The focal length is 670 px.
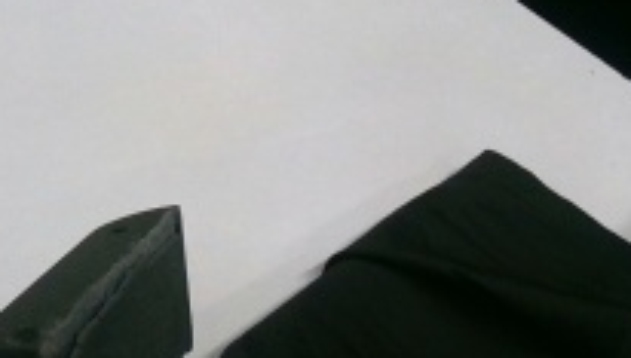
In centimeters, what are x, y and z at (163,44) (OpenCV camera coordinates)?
(-6.0, -5.4, 27.7)

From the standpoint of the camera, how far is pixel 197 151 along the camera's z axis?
232mm

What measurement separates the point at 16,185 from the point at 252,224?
67 millimetres

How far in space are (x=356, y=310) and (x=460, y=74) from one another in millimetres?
186

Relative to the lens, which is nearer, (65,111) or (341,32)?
(65,111)

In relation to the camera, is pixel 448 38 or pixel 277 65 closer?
pixel 277 65

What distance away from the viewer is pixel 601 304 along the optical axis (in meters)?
0.23

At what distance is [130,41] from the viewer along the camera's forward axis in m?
0.27

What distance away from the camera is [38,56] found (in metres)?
0.25

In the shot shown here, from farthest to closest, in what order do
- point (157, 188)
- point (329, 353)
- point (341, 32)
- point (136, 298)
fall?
point (341, 32), point (157, 188), point (329, 353), point (136, 298)

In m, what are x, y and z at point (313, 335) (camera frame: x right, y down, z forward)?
(0.000, 0.043, 0.182)

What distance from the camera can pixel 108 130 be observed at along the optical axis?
227 millimetres

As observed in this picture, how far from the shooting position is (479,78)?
1.136ft

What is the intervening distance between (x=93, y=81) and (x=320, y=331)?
125 millimetres

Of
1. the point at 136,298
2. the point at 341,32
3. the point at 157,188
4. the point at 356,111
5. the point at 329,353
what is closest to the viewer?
the point at 136,298

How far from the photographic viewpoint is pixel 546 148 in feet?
1.02

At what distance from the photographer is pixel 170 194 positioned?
21.2 centimetres

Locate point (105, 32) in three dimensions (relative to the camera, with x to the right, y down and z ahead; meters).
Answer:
(-0.080, -0.057, 0.270)

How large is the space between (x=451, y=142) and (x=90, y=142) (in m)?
0.15

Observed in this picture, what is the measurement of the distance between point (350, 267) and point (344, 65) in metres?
0.13

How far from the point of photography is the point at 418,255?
0.22m

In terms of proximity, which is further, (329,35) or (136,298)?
(329,35)

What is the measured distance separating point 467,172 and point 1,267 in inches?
6.64
